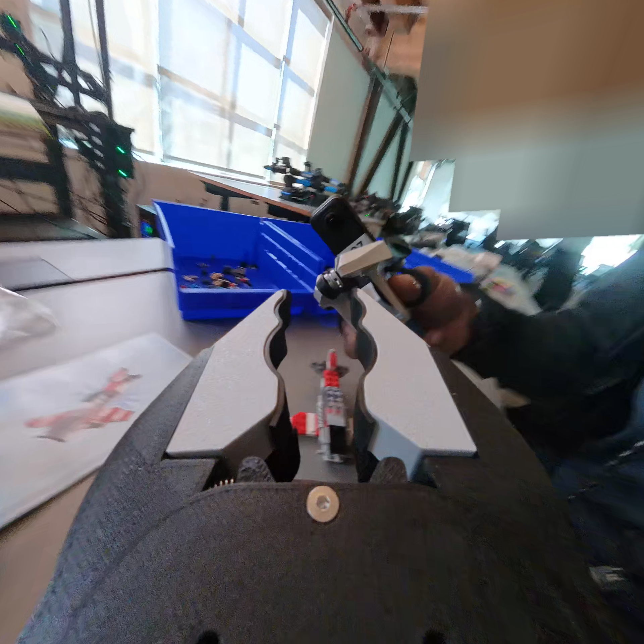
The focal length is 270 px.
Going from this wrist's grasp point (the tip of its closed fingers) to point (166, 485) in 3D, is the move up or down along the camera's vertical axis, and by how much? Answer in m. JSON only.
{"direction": "down", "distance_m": 0.051}

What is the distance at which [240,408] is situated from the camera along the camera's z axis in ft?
0.240

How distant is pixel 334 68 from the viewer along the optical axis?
389.6cm

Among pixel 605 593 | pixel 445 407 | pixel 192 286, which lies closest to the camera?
pixel 445 407

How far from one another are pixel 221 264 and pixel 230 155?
10.637 ft

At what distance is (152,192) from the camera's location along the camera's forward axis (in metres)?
2.514

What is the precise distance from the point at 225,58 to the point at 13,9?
160.4cm

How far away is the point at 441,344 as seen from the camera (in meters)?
0.233

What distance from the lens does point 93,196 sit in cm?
131.2

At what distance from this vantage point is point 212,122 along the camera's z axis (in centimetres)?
280.2

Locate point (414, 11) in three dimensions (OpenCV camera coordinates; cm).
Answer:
(102.0, -344.3, 299.3)

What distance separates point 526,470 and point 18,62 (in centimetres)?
277.0

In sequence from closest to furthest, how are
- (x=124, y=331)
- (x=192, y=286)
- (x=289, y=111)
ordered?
1. (x=124, y=331)
2. (x=192, y=286)
3. (x=289, y=111)

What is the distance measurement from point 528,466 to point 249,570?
0.060 meters

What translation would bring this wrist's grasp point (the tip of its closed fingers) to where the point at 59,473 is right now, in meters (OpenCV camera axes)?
(-0.177, 0.118, 0.030)

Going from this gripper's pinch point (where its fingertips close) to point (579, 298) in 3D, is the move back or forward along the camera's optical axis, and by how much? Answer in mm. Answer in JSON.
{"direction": "forward", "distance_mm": 179}

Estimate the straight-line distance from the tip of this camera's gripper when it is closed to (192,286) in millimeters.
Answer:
380

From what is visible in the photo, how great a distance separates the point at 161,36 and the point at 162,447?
3.366 m

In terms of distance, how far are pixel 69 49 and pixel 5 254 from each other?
1223mm

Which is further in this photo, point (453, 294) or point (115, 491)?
point (453, 294)

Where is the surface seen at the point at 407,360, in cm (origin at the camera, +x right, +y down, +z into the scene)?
(2.8, 1.2, 8.8)

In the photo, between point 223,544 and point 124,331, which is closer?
point 223,544

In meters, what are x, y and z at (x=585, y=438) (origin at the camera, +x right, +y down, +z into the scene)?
(0.278, 0.123, 0.285)

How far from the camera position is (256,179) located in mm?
3604

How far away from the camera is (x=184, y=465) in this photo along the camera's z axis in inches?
2.39

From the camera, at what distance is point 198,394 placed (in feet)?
0.253
